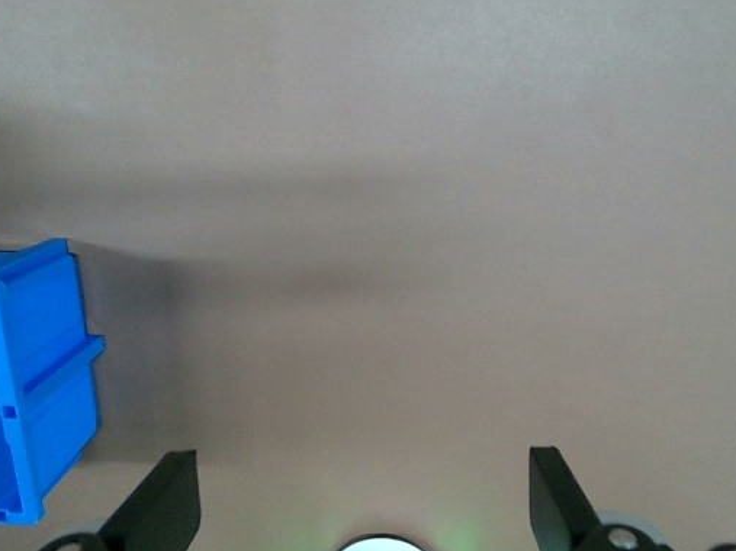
How far is pixel (288, 219) from where the picture was taken? [cm] 60.4
How far is pixel (642, 3) from where the picture was taken? [cm] 49.9
How far is pixel (420, 325) from where the picture was taken? [cm] 62.9
How far is pixel (691, 160) from where the picture was taken? [cm] 54.2
How far is pixel (279, 392) from where the picture was taken? [cm] 67.4
How far is pixel (707, 151) from where the picture was taken? [cm] 53.8
